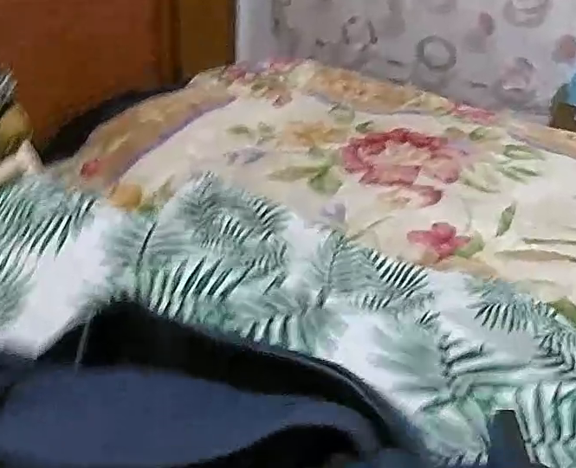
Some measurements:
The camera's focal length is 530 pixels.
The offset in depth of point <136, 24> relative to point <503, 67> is -0.59 m.
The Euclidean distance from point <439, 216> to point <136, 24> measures 0.87 m.
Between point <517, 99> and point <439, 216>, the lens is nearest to point <439, 216>.
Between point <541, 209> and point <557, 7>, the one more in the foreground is point <541, 209>.
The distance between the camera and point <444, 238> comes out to 0.81 m.
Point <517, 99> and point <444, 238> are 1.30 m apart.
